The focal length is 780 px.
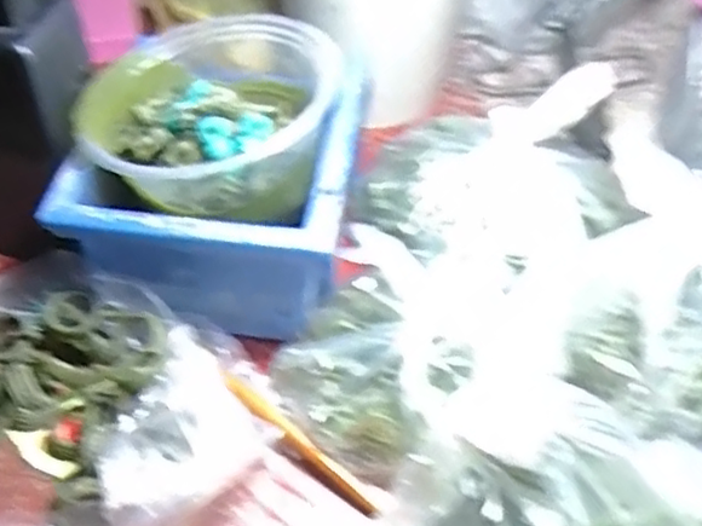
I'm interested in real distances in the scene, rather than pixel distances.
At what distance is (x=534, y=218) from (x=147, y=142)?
177 millimetres

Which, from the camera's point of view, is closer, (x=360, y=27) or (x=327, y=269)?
(x=327, y=269)

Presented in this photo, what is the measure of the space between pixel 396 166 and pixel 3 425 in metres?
0.22

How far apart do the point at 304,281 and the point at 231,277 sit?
0.108 feet

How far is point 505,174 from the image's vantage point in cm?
37.3

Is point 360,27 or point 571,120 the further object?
point 360,27

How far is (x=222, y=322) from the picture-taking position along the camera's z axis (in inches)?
14.16

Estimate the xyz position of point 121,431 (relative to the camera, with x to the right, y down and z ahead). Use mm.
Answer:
(-86, 63, 280)

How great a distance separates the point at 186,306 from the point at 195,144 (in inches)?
2.96

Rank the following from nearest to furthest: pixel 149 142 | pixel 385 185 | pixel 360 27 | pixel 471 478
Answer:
pixel 471 478, pixel 149 142, pixel 385 185, pixel 360 27

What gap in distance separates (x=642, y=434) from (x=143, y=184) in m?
0.21

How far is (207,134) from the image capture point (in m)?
0.33

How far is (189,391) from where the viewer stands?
288 millimetres

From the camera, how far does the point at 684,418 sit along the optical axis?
0.28 metres

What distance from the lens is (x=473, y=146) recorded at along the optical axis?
0.39 metres

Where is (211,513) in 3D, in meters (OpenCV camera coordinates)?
(-0.056, 0.100, 0.302)

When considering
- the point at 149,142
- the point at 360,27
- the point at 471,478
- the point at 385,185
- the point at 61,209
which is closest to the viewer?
the point at 471,478

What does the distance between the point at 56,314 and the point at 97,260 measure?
0.03 metres

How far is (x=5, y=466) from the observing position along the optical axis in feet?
1.02

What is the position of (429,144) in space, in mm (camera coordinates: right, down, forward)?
(37, -57, 389)

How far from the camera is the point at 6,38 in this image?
303 millimetres

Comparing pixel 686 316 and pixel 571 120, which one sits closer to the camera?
pixel 686 316

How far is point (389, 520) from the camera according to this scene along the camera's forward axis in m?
0.29
